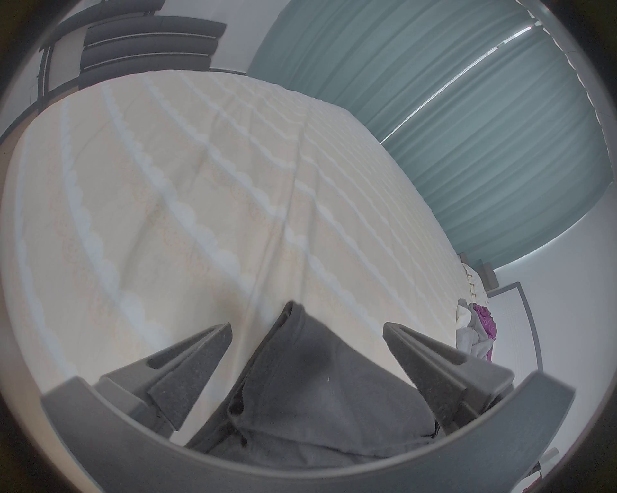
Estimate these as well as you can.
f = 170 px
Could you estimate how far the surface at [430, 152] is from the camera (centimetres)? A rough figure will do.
104cm
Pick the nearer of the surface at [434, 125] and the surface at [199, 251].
The surface at [199, 251]
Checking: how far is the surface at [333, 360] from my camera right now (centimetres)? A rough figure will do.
14cm
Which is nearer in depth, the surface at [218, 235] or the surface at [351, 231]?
The surface at [218, 235]
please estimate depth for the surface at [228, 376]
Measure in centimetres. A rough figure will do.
9cm
